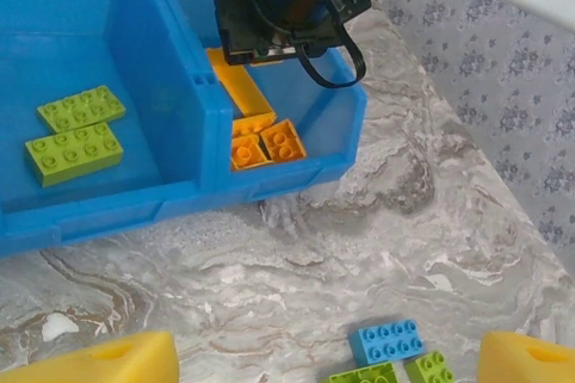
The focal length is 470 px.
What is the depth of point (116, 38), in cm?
43.6
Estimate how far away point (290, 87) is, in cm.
49.1
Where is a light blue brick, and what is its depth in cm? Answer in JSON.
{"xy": [393, 341], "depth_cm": 41.3}
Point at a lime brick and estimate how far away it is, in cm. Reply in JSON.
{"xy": [67, 156], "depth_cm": 35.4}
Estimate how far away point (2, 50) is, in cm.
40.1
